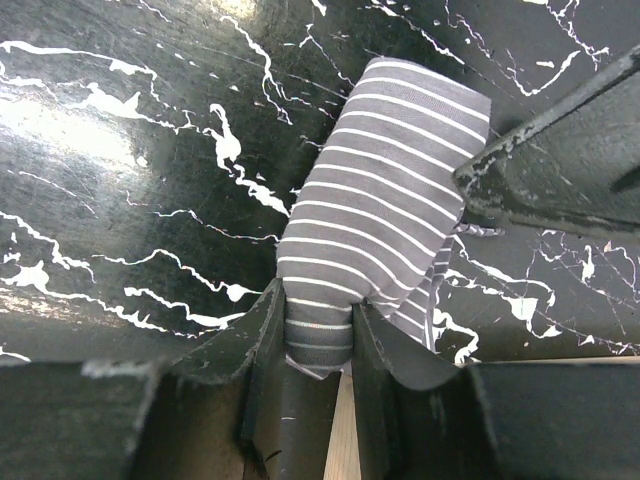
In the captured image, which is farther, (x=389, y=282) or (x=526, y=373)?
(x=389, y=282)

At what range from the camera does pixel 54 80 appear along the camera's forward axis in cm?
12.3

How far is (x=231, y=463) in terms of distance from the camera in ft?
0.207

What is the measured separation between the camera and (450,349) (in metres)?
0.201

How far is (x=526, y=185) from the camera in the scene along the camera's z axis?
0.312ft

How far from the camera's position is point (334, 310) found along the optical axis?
0.123 metres

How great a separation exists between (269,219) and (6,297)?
0.094 metres

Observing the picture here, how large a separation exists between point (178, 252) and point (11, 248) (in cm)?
5.3

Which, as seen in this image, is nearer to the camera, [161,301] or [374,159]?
[374,159]

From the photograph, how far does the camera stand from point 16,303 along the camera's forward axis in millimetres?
133

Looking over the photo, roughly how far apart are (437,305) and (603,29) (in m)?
0.158

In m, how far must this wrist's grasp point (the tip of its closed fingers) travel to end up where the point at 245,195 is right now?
0.048

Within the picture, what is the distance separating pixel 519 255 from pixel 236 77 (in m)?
0.162

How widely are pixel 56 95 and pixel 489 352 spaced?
0.732 feet

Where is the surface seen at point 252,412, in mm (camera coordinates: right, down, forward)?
(-12, 29, 66)

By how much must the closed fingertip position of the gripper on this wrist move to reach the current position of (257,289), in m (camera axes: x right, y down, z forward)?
(-0.025, -0.001, 0.011)

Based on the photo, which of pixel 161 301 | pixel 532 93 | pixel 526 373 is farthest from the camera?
pixel 532 93

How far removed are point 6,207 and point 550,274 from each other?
0.246 meters

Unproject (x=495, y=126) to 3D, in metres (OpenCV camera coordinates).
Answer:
(0.080, -0.055, 0.182)

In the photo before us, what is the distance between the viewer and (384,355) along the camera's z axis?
0.266 ft

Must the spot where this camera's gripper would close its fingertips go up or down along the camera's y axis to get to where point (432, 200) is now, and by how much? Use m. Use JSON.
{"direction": "up", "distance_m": 0.033}

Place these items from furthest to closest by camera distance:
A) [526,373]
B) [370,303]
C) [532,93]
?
[532,93] > [370,303] > [526,373]

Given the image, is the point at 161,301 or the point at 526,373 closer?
the point at 526,373

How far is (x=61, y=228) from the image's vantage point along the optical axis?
0.133 m

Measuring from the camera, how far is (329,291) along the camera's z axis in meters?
0.122

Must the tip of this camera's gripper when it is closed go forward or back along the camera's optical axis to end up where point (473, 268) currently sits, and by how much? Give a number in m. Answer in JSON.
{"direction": "forward", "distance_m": 0.046}

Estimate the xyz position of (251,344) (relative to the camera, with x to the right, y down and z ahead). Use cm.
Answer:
(-1.6, 2.3, 8.9)
